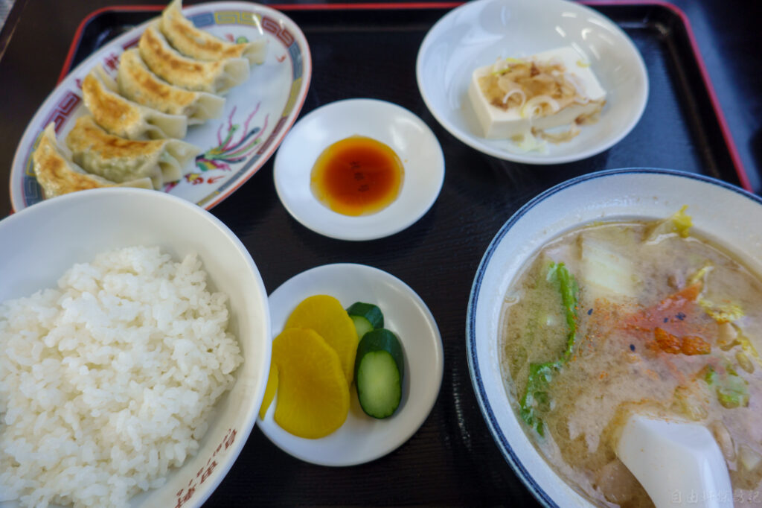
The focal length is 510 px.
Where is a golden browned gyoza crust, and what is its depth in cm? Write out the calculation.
Location: (127, 155)
Edge pixels: (66, 143), (187, 165)
Span in the image = √((187 - 66)² + (165 - 143)²) = 123 px
Physical span ≈ 6.9 cm
Distance = focal length × physical span / span in the image = 510 × 6.9 / 123 = 28.6 cm
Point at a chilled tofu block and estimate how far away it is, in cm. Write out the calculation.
Location: (534, 93)
Edge pixels: (472, 103), (600, 84)
Span in the image = √((600 - 472)² + (103 - 84)²) = 129 px
Physical span ≈ 7.9 cm
Distance = focal length × physical span / span in the image = 510 × 7.9 / 129 = 31.2 cm
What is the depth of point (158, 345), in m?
0.20
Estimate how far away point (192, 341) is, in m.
0.20
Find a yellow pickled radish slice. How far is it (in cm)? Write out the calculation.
Location: (309, 384)
Edge pixels: (297, 328), (319, 437)
Span in the image = √((319 - 297)² + (437 - 328)²) = 111 px
Physical span ≈ 4.7 cm
Distance = focal length × physical span / span in the image = 510 × 4.7 / 111 = 21.6 cm
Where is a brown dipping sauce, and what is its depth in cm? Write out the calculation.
Location: (356, 176)
Edge pixels: (310, 182), (404, 170)
Span in the image = √((404 - 310)² + (182 - 170)²) = 95 px
Physical span ≈ 5.7 cm
Distance = focal length × physical span / span in the image = 510 × 5.7 / 95 = 30.6 cm
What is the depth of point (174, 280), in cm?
20.5
